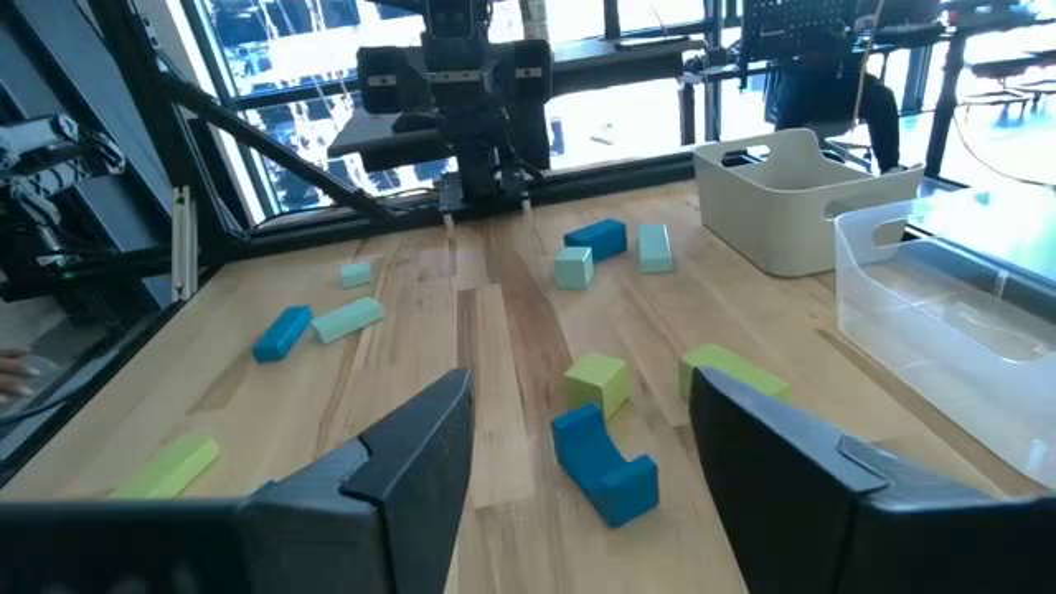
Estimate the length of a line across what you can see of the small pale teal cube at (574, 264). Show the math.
Actual size ~ 3.9 cm
Endpoints: (574, 248), (574, 289)
Apparent size = 289 - 248 = 41 px
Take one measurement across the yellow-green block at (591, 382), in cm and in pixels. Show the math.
Actual size ~ 4.4 cm
Endpoints: (565, 375), (628, 392)
Apparent size = sqrt((628 - 565)**2 + (392 - 375)**2) = 65 px
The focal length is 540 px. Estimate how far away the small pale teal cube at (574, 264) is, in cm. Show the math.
Depth = focal length * actual size / apparent size = 540 * 3.9 / 41 = 51.4 cm
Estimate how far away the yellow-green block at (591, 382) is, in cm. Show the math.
Depth = focal length * actual size / apparent size = 540 * 4.4 / 65 = 36.6 cm
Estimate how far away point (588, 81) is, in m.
1.08
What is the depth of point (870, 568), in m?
0.06
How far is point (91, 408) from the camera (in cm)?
44.0
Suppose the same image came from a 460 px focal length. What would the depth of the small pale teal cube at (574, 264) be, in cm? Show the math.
Depth = focal length * actual size / apparent size = 460 * 3.9 / 41 = 43.8 cm
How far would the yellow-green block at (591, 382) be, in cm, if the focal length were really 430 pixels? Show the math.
Depth = focal length * actual size / apparent size = 430 * 4.4 / 65 = 29.1 cm
